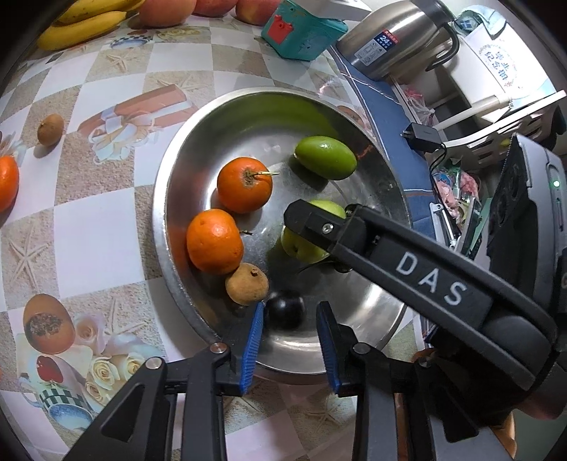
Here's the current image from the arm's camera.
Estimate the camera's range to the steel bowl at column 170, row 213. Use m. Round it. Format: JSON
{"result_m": 0.10}

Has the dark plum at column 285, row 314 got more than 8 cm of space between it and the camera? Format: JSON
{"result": true}

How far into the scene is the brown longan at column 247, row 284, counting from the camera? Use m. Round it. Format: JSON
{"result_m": 0.12}

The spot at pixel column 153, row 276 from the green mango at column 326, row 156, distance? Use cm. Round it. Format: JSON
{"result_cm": 15}

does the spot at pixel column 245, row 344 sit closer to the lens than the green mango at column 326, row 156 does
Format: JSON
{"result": true}

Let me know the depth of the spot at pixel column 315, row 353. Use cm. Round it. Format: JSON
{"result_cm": 15}

